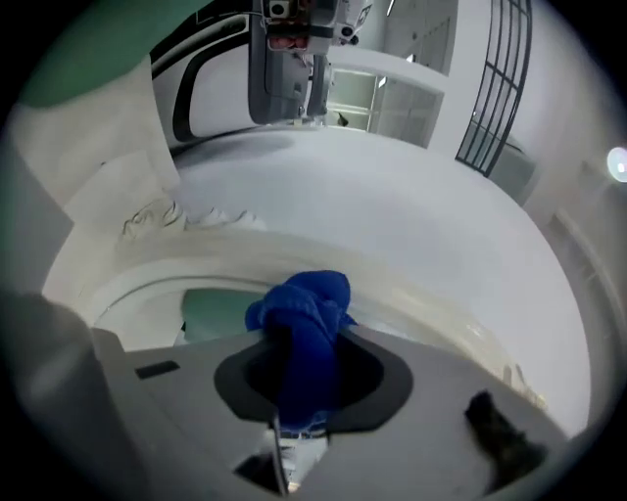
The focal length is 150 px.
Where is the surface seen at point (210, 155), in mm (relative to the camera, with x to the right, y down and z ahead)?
(-491, -447, 541)

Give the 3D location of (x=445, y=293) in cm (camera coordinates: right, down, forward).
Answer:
(18.2, 6.0, 16.3)

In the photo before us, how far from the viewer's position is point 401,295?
115 millimetres

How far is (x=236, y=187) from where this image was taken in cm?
33.1

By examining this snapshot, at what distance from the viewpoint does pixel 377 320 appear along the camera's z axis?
132mm

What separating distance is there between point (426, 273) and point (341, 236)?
0.139m

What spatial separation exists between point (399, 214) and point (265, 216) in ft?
0.851

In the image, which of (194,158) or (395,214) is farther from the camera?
(194,158)

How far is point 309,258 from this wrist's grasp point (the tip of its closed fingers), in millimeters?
54

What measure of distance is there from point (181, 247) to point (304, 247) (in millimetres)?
146

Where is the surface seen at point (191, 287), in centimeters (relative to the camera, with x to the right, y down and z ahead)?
(-15.9, 4.8, 15.6)

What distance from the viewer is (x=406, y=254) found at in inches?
8.07

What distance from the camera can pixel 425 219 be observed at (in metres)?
0.266

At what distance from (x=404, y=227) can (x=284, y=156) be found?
0.483m

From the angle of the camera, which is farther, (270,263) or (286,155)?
(286,155)

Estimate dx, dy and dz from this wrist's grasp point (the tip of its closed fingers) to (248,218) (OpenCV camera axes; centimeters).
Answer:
(-7.7, -9.3, 7.0)

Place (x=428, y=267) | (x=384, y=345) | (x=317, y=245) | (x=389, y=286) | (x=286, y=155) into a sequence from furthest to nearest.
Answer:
1. (x=286, y=155)
2. (x=428, y=267)
3. (x=317, y=245)
4. (x=389, y=286)
5. (x=384, y=345)

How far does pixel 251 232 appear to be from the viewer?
0.158 m

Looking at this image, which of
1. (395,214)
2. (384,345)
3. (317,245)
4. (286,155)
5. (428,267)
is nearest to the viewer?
(384,345)

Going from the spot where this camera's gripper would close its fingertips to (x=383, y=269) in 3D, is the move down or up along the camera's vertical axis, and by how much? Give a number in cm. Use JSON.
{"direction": "up", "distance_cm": 3.4}

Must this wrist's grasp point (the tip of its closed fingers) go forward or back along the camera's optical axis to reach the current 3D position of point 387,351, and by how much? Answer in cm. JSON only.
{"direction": "back", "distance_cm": 4.3}

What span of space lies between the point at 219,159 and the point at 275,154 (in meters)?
0.236

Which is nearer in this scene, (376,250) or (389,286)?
(389,286)

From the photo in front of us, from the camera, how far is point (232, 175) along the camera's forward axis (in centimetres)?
38.1

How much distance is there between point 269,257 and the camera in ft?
0.449

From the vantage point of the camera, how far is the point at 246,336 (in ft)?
0.242

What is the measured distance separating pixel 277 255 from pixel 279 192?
0.730 ft
